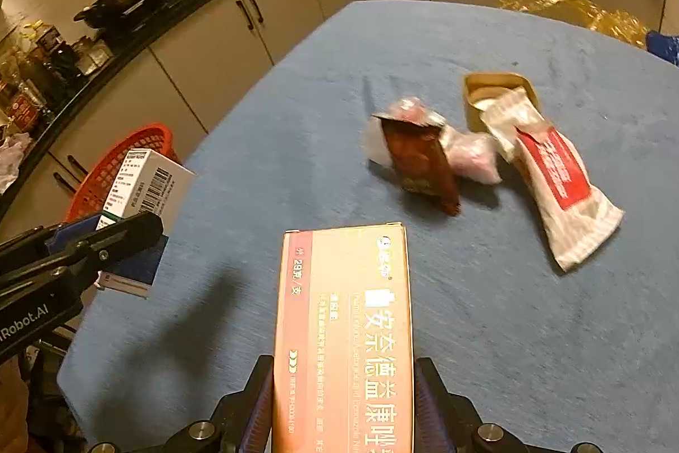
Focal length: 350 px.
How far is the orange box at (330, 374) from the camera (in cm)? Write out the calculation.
Real size ≈ 4.5 cm
Edges: (274, 374), (412, 376)
Size in pixels = √((412 - 274)² + (376 - 374)²) = 138 px
Distance from the camera = focal length × real size / size in pixels = 350 × 4.5 / 138 = 11.4 cm
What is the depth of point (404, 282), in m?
0.114
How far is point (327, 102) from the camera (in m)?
0.323
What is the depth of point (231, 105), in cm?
103.5
